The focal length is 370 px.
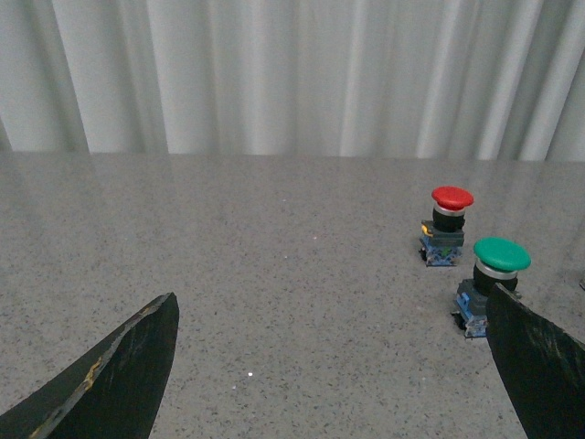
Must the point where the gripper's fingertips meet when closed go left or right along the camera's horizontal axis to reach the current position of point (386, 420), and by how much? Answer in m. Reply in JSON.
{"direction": "right", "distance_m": 0.051}

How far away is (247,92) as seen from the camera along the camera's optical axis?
0.63 meters

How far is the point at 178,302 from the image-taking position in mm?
325

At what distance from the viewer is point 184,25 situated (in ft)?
1.93

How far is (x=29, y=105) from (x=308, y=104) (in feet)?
1.65

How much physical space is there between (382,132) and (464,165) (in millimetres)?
157

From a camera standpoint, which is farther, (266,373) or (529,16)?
(529,16)

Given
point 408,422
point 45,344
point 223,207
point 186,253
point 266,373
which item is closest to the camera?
point 408,422

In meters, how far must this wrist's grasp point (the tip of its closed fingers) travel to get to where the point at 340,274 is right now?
0.27

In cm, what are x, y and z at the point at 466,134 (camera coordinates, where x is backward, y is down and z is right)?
(-67.1, -16.7, 32.3)

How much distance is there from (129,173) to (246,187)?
20.9cm

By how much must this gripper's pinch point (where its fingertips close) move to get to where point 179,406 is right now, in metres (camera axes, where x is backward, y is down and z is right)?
(-0.135, 0.097, -0.083)

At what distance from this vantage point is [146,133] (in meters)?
0.70

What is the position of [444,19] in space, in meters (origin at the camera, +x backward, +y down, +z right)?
(-0.570, -0.324, 0.241)

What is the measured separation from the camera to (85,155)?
2.216 ft

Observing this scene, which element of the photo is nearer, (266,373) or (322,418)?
(322,418)

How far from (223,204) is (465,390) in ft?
1.17

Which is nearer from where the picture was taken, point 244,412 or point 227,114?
point 244,412

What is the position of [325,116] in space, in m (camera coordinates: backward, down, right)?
(-0.651, -0.193, 0.060)

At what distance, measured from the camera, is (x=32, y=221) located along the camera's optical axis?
45.4cm

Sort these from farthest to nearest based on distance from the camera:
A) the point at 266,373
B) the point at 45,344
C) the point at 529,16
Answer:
1. the point at 529,16
2. the point at 45,344
3. the point at 266,373

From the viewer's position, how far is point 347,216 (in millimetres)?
471

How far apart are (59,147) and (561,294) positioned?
32.34 inches

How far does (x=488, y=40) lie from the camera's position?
59.7 centimetres

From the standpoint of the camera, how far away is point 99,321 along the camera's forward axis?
30.3cm

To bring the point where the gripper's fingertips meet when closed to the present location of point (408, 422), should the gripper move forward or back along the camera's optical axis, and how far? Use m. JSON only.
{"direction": "forward", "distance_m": 0.127}

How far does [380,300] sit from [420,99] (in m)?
0.44
